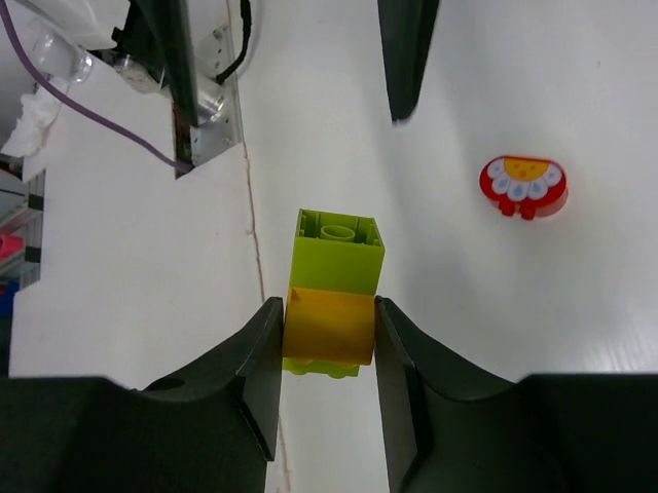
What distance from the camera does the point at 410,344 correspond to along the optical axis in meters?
0.100

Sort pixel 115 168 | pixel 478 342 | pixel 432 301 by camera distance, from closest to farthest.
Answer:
pixel 478 342, pixel 432 301, pixel 115 168

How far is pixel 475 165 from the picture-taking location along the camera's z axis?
14.31 inches

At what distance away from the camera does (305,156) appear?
0.468 m

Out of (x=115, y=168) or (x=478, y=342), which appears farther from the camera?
(x=115, y=168)

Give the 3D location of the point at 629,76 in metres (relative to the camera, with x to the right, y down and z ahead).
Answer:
(0.229, -0.137, 0.313)

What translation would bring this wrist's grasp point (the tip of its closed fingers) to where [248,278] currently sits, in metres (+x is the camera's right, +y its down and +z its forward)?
(-0.100, 0.010, 0.325)

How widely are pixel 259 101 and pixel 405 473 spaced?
1.693ft

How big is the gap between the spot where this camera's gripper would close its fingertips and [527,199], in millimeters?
225

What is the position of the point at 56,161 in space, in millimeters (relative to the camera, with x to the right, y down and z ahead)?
(-557, -178, 794)

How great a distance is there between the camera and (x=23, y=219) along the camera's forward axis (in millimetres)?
800

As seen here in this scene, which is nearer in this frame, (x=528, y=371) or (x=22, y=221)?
(x=528, y=371)

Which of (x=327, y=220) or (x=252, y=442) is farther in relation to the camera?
(x=327, y=220)

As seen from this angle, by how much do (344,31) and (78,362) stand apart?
615mm

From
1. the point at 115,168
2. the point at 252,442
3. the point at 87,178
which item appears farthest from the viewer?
the point at 87,178

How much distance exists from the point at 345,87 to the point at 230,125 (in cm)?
17.3

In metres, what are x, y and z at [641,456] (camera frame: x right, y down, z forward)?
(0.023, 0.015, 0.030)

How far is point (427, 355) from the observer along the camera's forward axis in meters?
0.092

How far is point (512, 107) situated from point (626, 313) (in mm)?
193

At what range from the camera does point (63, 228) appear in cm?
72.9

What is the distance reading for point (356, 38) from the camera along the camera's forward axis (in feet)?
1.514

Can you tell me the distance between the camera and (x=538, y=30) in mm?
356

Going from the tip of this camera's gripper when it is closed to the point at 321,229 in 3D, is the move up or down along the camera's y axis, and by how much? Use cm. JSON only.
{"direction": "up", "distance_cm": 3.0}

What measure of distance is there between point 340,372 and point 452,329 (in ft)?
0.743

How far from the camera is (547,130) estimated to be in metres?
0.337

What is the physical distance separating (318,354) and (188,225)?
1.493ft

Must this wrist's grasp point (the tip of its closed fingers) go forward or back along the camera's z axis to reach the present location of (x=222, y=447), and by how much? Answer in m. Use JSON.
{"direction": "back", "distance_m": 0.086}
